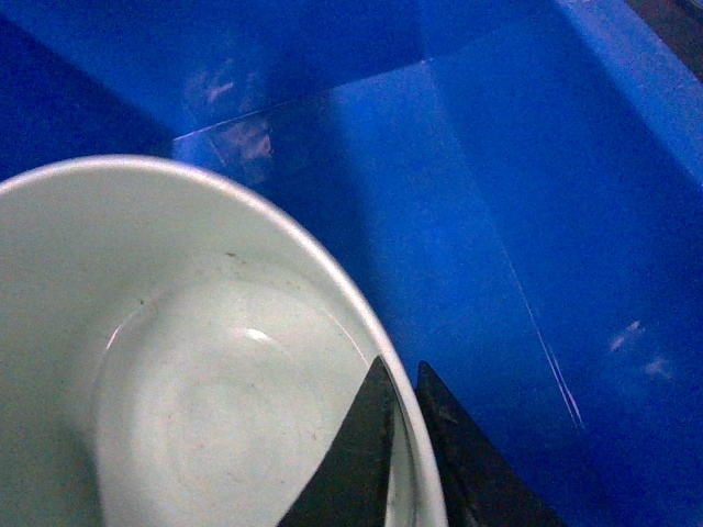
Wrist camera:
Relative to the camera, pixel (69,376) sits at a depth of 119 millimetres.
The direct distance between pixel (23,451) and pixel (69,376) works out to 23 millimetres.
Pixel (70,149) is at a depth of 368 millimetres.
